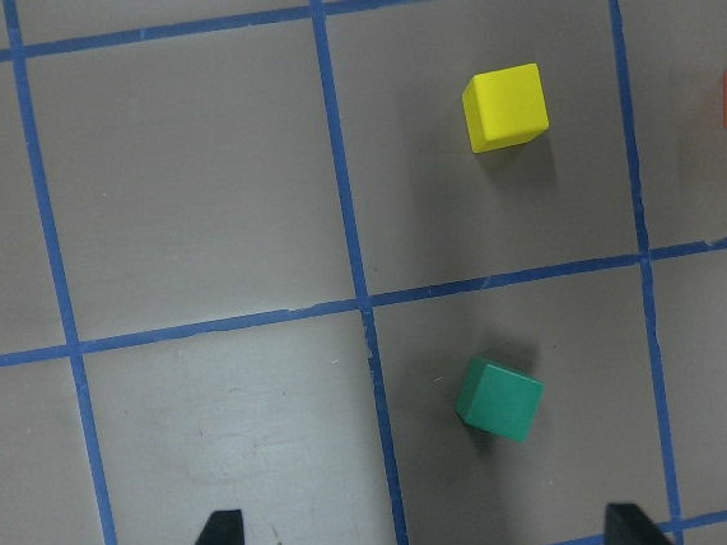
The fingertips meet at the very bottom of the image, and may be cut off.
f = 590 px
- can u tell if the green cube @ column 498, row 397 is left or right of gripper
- Right
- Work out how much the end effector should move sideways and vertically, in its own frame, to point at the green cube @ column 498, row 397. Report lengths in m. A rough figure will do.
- Right: 0.08 m, down: 0.04 m
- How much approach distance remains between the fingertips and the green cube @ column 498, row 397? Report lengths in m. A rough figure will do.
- Roughly 0.28 m
